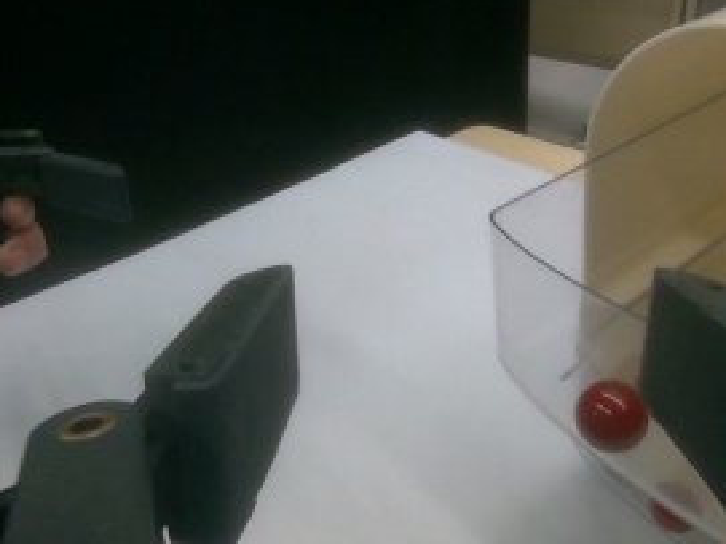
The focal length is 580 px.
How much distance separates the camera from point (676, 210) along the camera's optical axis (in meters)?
0.235

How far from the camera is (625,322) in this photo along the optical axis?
12.8 cm

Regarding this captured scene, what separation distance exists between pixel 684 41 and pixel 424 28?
3.632 feet

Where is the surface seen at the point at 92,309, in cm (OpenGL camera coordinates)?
(-20.8, -2.9, -47.2)

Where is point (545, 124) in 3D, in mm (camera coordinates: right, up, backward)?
(722, 583, -2239)

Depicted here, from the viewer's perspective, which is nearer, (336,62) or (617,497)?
(617,497)

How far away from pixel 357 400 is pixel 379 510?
2.93 inches

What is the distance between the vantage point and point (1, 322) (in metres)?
0.479

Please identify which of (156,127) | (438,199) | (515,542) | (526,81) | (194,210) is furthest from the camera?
(526,81)

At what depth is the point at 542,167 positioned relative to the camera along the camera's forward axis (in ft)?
1.906

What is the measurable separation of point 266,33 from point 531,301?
0.922 metres

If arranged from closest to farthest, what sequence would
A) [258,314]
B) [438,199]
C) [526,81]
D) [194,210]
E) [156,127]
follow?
[258,314] < [438,199] < [156,127] < [194,210] < [526,81]

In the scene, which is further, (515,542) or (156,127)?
(156,127)

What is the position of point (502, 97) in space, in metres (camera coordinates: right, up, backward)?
(0.344, 0.429, -1.403)

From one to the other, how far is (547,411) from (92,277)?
0.443 m

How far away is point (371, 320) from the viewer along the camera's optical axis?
15.92 inches

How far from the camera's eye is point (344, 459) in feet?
1.025

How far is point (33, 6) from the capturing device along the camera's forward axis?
75.8cm

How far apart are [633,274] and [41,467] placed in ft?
0.726

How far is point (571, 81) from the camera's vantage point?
7.454 ft

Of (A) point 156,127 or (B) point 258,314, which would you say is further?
(A) point 156,127

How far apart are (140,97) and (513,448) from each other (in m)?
0.790

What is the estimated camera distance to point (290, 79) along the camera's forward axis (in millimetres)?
1025
